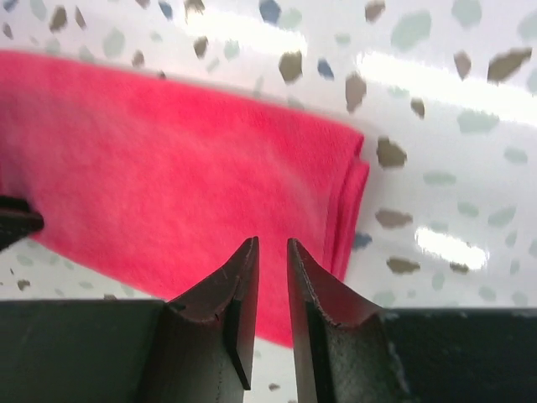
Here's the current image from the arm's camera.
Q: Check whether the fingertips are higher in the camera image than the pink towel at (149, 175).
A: No.
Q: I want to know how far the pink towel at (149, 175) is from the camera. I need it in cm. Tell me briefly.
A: About 22.8cm.
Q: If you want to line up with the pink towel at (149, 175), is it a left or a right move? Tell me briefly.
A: For the pink towel at (149, 175), it's left.
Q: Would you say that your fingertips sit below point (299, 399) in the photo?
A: No.
